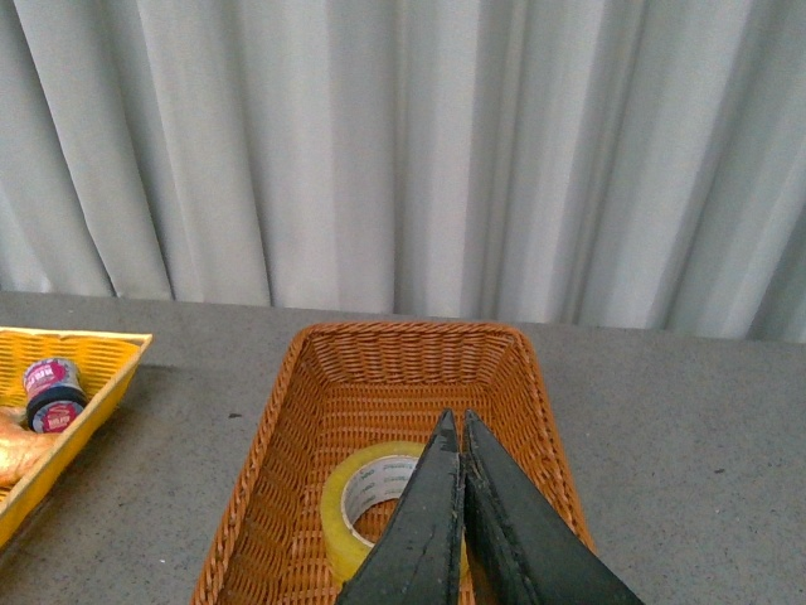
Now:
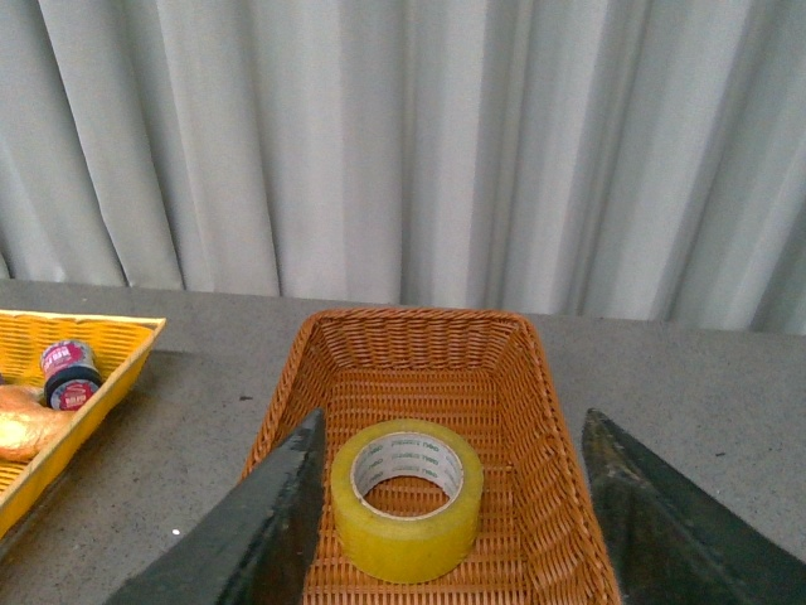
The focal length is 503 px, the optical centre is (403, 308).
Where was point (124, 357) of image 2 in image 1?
[109, 374]
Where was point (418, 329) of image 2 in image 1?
[411, 343]
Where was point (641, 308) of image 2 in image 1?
[639, 315]
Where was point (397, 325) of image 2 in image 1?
[390, 339]
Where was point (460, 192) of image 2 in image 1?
[453, 201]
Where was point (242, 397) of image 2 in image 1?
[232, 415]
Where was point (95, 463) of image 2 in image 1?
[79, 487]
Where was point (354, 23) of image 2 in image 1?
[343, 29]
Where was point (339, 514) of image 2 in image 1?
[329, 543]
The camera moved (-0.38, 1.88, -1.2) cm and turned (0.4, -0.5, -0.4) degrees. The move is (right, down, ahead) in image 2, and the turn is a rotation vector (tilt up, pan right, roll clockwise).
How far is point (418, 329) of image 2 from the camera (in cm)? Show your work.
Same point in image 1: (411, 343)
Lens distortion: small
Corrected for the turn = (411, 343) rotated by (-0.4, 0.5, 0.4) degrees = (415, 347)
Disparity in y = 347 - 329 = 18 px
Pixels from centre = 347 - 308 = 39 px
Depth = (focal length * move down - pixels from centre * move ahead) / disparity = (503 * 1.88 - 39 * (-1.2)) / 18 = (945.64 - (-46.8)) / 18 = 992.44 / 18 = 55.1 cm
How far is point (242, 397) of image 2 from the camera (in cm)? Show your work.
Same point in image 1: (232, 415)
Lens distortion: small
Corrected for the turn = (232, 415) rotated by (-0.4, 0.5, 0.4) degrees = (236, 417)
Disparity in y = 417 - 397 = 20 px
Pixels from centre = 417 - 308 = 109 px
Depth = (focal length * move down - pixels from centre * move ahead) / disparity = (503 * 1.88 - 109 * (-1.2)) / 20 = (945.64 - (-130.8)) / 20 = 1076.44 / 20 = 53.8 cm
